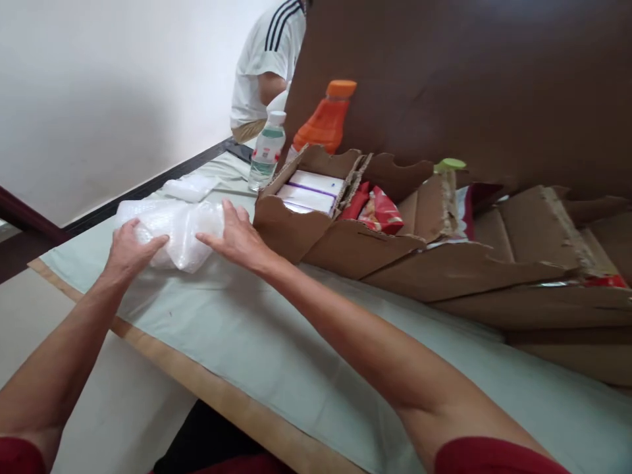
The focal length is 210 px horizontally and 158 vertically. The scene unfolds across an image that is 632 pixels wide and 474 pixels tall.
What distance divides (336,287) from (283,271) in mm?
194

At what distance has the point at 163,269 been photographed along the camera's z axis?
1.024 ft

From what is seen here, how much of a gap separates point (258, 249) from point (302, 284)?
74 mm

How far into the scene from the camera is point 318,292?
0.24m

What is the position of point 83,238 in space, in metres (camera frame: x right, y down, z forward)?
(-0.470, 0.004, 0.293)

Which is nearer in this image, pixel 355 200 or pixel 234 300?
pixel 234 300

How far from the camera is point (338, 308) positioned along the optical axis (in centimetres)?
24.0

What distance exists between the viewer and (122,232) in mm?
241

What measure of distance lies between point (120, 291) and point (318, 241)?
1.005 ft

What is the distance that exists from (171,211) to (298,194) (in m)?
0.24

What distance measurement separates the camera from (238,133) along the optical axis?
3.381 ft

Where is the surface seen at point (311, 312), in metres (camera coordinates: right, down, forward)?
(-0.005, 0.110, 0.247)

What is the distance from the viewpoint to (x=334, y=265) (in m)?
0.42

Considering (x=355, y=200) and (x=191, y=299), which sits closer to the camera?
(x=191, y=299)

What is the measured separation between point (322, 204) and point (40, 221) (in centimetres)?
113.7

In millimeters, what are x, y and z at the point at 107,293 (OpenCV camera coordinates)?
(-247, 95, 183)

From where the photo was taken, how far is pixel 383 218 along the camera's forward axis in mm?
445

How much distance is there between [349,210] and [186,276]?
32.6 centimetres

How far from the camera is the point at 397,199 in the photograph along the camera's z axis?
1.602 feet

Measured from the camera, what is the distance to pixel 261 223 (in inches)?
13.06
